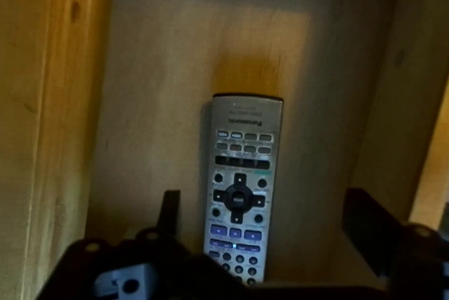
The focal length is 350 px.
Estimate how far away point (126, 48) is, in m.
0.292
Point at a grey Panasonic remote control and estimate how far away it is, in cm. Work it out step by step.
Position in the image: (246, 114)
Edge pixels: (208, 186), (272, 191)
Apparent size = sqrt((272 - 208)^2 + (191 - 186)^2) = 64 px
Real size ≈ 4.6 cm
Distance from the camera = focal length * real size / apparent size = 350 * 4.6 / 64 = 25.2 cm
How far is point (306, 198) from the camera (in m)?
0.275
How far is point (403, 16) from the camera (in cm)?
22.4
